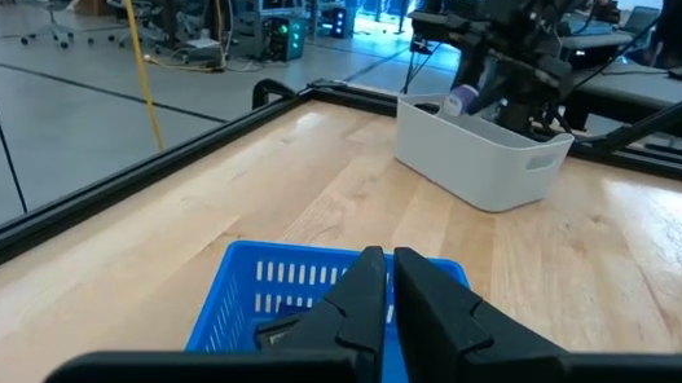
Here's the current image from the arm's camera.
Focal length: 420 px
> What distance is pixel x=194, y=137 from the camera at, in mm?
~532 mm
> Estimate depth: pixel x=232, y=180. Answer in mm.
~477 mm
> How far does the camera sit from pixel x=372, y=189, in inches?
~19.6 in
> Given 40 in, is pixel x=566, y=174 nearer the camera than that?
Yep
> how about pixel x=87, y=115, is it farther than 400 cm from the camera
Nope
